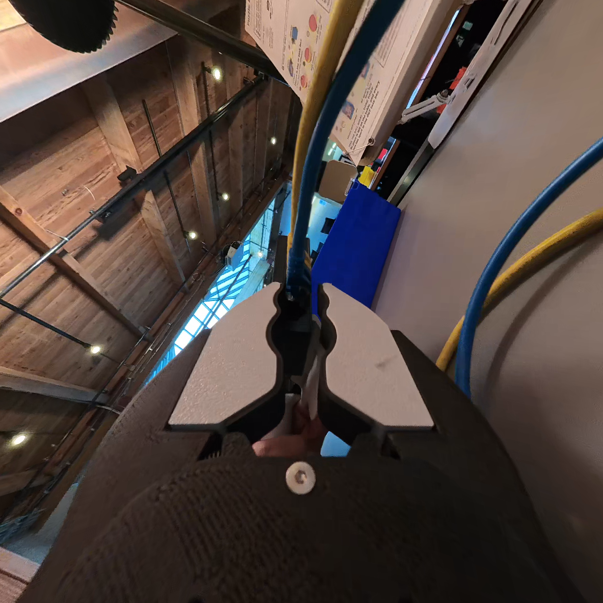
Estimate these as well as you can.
How long would a straight line from the table near 522,130 to the printed sheet near 293,32 be? In inches, please. Format: JSON
=> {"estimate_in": 19.1}
Give me the depth of the table near 522,130. In inches, please. Format: JSON
=> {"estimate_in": 7.6}
Estimate depth: the point at 449,66. In inches, please. Format: JSON
=> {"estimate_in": 50.8}
Would the printed sheet near 293,32 be more than 7 inches from the camera in this shot? Format: JSON
=> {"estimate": true}
Would the point at 599,421 be more than 6.9 inches from the camera in this shot? Format: JSON
=> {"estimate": false}
What depth would a depth sensor at the camera report for the blue bin near 352,248? In inches, please. Format: JSON
=> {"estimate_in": 15.7}
Need depth of the point at 444,206 from the camera. In inches, please. Format: JSON
=> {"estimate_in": 10.7}
Does the point at 192,397 lie beyond 4 inches of the camera? Format: JSON
=> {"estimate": false}
